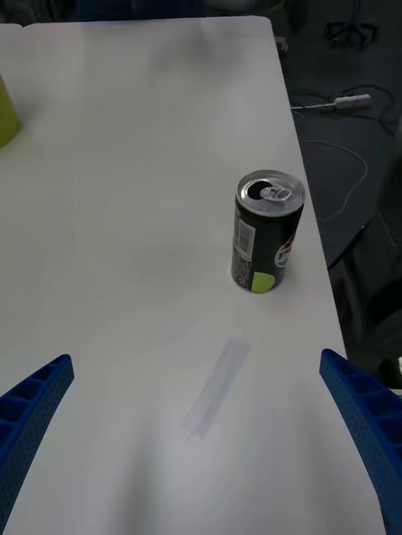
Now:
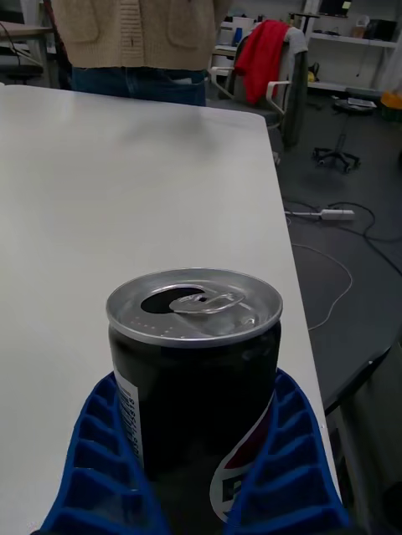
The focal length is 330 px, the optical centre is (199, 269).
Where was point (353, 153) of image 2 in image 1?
[371, 22]
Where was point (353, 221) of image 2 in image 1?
[370, 107]
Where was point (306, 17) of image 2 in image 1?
out of view
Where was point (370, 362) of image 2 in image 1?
[363, 226]
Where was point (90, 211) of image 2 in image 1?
[145, 142]
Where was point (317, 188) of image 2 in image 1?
[330, 74]
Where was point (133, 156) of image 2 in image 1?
[160, 87]
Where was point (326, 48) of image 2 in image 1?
out of view
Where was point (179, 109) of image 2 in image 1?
[185, 24]
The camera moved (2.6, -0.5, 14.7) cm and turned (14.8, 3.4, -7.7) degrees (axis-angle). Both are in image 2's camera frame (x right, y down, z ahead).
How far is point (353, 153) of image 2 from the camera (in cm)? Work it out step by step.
In image 1: (371, 22)
Lens distortion: small
Without the rotation = (371, 22) rotated by (-14.8, -3.4, 7.7) degrees = (348, 159)
Shift in y = 159 − 153 = 6 px, too small to triangulate
Estimated depth ≈ 304.0 cm
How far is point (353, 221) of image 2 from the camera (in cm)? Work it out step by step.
In image 1: (370, 107)
Lens distortion: small
Without the rotation = (370, 107) rotated by (-14.8, -3.4, 7.7) degrees = (347, 225)
Shift in x = 347 − 353 = -6 px, too small to triangulate
Estimated depth ≈ 203.2 cm
